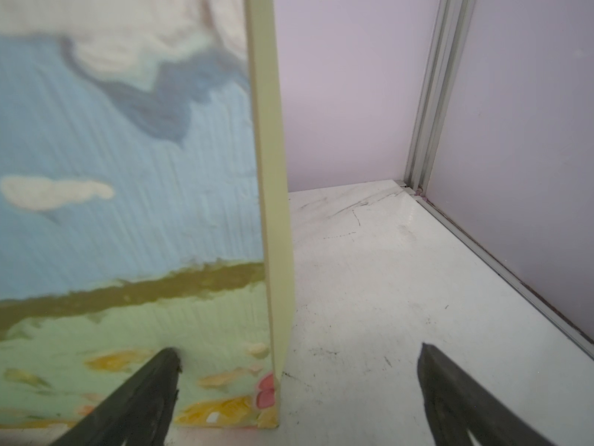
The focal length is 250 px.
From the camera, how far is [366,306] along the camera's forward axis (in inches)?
9.39

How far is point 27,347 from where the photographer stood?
3.79 inches

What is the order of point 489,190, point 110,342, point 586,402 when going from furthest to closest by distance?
point 489,190 > point 586,402 > point 110,342

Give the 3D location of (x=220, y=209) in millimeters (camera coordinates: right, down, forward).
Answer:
(-22, -4, 71)

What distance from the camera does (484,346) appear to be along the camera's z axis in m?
0.207

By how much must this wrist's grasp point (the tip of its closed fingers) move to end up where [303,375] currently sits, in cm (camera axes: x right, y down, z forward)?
(0.7, 6.0, 9.6)

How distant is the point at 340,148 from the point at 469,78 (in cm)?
19.6

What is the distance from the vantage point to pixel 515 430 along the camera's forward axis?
59 mm

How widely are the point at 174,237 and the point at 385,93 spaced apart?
0.411 m

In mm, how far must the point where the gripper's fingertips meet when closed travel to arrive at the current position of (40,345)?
96

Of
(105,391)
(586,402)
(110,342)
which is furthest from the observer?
(586,402)

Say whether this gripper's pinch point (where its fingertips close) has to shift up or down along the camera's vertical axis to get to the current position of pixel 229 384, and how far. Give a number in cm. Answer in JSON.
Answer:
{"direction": "down", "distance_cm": 2.4}

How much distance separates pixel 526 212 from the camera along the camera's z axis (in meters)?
0.301

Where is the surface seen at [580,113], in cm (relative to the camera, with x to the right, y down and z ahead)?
(27.1, -9.8, 23.9)

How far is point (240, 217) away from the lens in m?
0.073

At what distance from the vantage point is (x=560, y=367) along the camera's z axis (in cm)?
19.4

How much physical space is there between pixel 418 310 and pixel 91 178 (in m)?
0.253

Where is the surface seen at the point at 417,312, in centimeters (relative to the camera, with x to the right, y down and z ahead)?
(11.1, 7.6, 23.4)

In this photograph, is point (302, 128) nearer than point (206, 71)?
No

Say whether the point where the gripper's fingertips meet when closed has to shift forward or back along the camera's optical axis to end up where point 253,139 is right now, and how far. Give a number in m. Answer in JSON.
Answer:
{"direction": "back", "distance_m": 0.033}

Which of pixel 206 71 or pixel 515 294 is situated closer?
pixel 206 71

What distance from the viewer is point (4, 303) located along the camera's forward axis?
0.271ft

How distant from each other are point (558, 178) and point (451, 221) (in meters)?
0.160

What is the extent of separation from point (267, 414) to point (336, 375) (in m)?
0.065

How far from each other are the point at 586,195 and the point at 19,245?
1.318ft

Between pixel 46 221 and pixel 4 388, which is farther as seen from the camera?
pixel 4 388

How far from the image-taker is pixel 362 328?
8.72 inches
